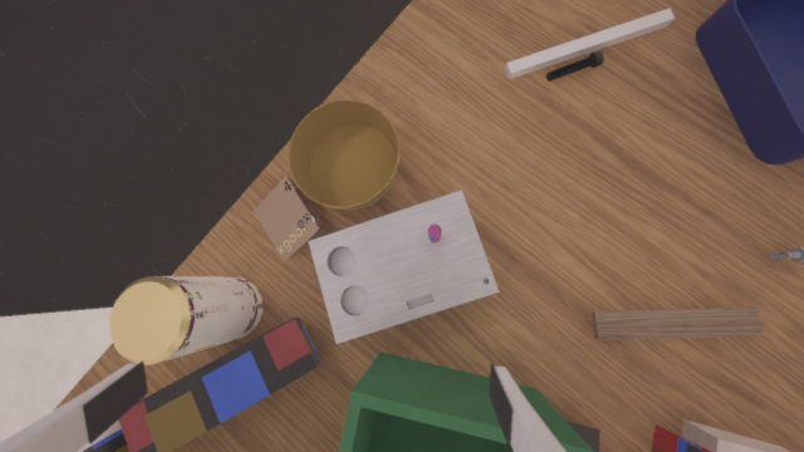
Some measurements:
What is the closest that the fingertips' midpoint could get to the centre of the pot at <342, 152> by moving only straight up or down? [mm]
approx. 165 mm
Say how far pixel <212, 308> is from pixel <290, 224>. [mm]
approx. 117 mm
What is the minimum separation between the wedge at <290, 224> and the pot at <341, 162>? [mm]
approx. 10 mm
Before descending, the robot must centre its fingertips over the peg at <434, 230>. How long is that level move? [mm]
approx. 81 mm
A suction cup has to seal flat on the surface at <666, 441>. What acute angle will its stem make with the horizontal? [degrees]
approx. 28 deg
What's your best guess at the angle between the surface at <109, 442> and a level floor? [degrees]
approx. 63 deg
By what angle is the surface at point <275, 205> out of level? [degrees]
approx. 24 deg
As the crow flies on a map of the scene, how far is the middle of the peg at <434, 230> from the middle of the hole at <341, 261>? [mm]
approx. 96 mm
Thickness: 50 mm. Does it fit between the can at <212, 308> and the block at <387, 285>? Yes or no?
yes
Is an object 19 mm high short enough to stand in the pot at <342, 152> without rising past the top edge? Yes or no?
yes
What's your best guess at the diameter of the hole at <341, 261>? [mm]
approx. 30 mm
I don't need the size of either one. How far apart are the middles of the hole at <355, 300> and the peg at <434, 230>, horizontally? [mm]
approx. 99 mm
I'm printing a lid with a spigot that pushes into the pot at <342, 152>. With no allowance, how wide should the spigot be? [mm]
approx. 111 mm
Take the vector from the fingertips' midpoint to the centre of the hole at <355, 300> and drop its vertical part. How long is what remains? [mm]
approx. 42 mm
